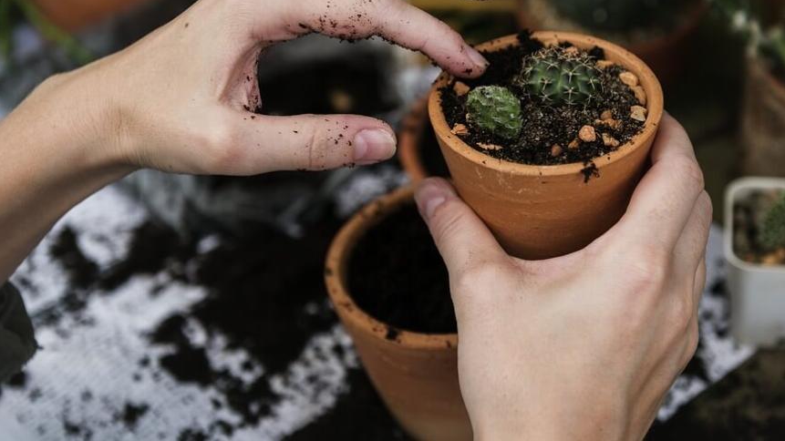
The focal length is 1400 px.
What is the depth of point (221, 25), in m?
0.461
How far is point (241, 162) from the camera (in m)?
0.458
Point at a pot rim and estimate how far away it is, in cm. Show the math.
Pixel: (554, 169)
Edge pixels: (431, 128), (661, 92)
Size in the image = sqrt((661 - 431)^2 + (128 - 92)^2) = 233 px
Actual size ≈ 8.0 cm
Distance = focal length * actual size / size in the image = 1400 * 8.0 / 233 = 48.1 cm
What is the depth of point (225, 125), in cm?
45.4
